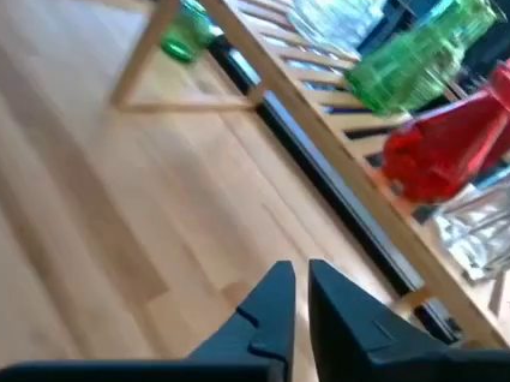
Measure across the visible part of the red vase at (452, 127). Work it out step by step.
Physical size ≈ 5.0 cm
Edges: (435, 109), (484, 160)
Size in pixels = √((484 - 435)² + (160 - 109)²) = 71 px
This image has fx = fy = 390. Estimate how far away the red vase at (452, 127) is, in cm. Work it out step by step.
Distance from the camera = focal length · physical size / size in pixels = 390 · 5.0 / 71 = 27.5 cm
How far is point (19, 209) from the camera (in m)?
0.282
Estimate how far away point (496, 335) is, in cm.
25.0
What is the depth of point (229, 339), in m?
0.063
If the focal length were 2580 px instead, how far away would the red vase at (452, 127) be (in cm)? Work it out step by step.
Distance from the camera = focal length · physical size / size in pixels = 2580 · 5.0 / 71 = 181.7 cm
